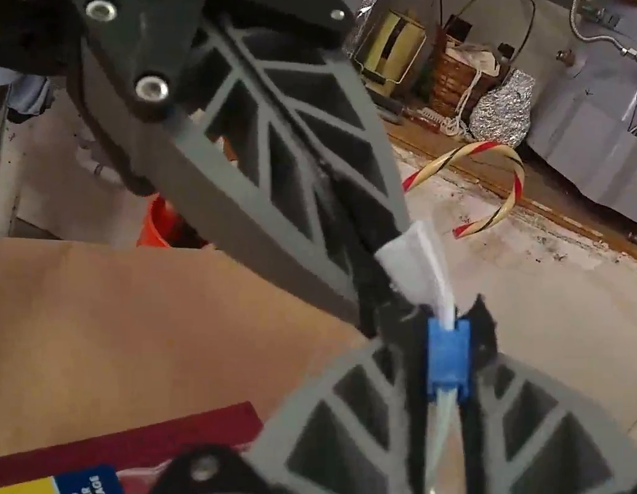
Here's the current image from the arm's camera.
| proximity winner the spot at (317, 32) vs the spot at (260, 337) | the spot at (317, 32) |
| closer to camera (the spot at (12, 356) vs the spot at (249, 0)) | the spot at (249, 0) |
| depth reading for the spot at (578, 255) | 50.2 inches |
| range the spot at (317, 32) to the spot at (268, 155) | 1.2 inches |
